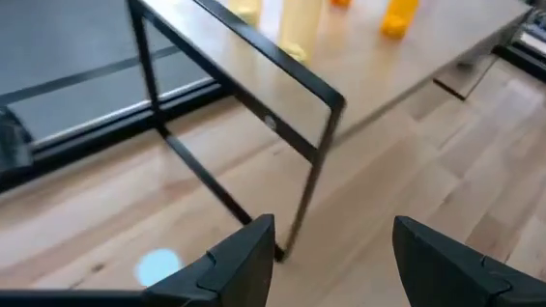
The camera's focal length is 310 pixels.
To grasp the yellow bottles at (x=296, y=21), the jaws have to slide left.
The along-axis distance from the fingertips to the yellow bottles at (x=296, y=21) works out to 0.113 m.
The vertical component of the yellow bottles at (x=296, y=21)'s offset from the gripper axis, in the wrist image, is 0.079 m up.
